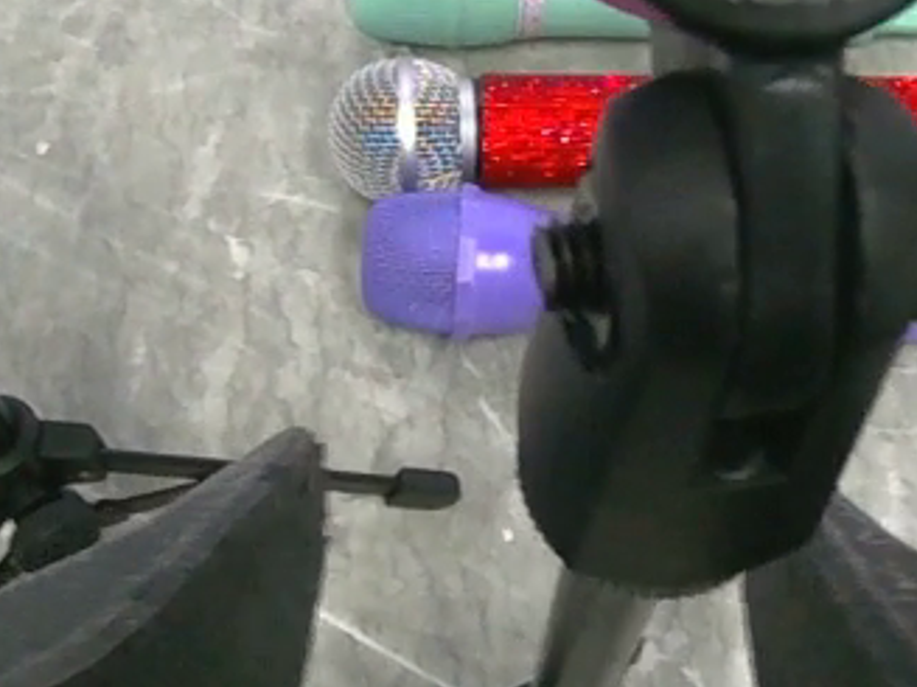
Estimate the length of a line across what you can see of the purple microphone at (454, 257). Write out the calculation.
Actual size ~ 4.7 cm
Opposite edges: (443, 336), (465, 186)
Apparent size = sqrt((465 - 443)**2 + (336 - 186)**2) = 152 px
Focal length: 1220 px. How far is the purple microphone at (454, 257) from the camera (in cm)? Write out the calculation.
Depth = focal length * actual size / apparent size = 1220 * 4.7 / 152 = 37.7 cm
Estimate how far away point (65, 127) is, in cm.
43.5
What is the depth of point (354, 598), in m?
0.358
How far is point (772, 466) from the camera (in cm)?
7.0
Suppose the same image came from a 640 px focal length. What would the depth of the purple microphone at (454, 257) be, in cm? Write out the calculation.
Depth = focal length * actual size / apparent size = 640 * 4.7 / 152 = 19.8 cm
